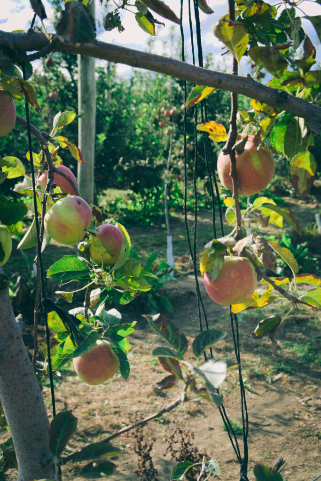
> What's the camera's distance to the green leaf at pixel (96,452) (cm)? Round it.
70 centimetres.
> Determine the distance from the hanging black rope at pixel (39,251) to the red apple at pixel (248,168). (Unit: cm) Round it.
30 centimetres.
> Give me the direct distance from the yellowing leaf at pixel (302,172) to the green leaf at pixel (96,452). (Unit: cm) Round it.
45 centimetres.
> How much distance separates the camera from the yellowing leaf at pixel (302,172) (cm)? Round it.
72 centimetres.
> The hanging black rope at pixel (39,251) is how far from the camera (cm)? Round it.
71 centimetres.
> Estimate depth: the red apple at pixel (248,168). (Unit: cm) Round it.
74 centimetres.
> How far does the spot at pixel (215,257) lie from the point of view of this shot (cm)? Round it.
67 centimetres.
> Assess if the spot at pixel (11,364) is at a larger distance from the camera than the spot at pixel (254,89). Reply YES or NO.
YES.
